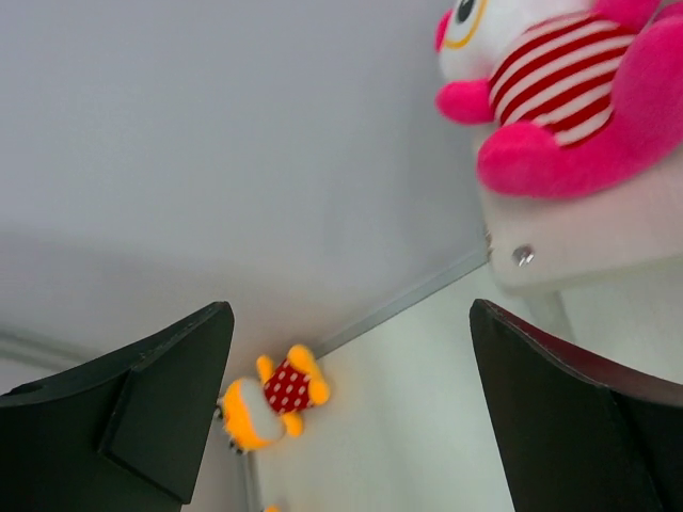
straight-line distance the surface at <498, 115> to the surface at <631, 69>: 2.7 inches
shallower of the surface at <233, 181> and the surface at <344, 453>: The surface at <233, 181>
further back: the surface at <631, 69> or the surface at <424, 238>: The surface at <424, 238>
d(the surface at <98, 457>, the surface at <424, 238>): 21.8 inches
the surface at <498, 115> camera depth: 9.3 inches
